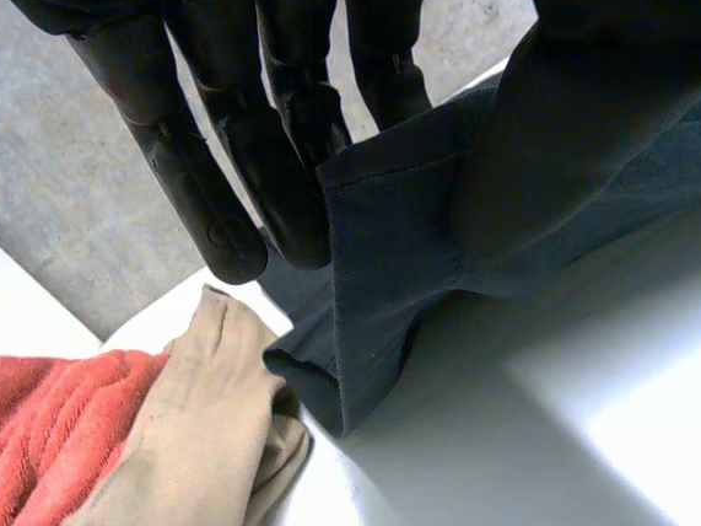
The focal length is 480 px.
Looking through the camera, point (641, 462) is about 166 millimeters away.
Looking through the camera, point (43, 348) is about 615 millimeters away.
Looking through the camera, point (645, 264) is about 232 millimeters away.
